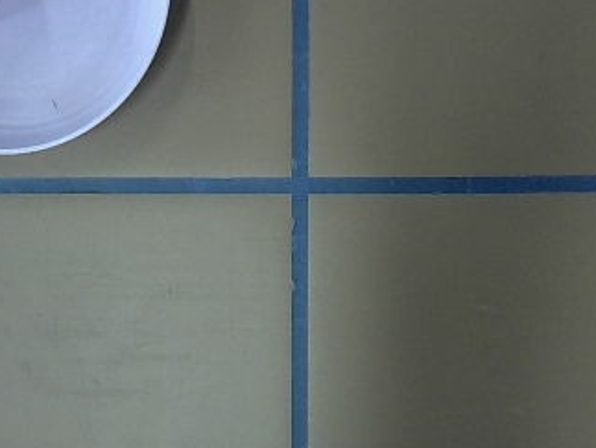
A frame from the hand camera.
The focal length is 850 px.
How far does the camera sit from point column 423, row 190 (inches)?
19.8 in

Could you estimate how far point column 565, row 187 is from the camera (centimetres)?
49.9 cm

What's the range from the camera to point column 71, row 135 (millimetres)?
481 mm

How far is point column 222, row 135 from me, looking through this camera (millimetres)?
505 mm

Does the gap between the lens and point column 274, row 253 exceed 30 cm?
Yep

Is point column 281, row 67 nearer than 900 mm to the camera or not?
Yep

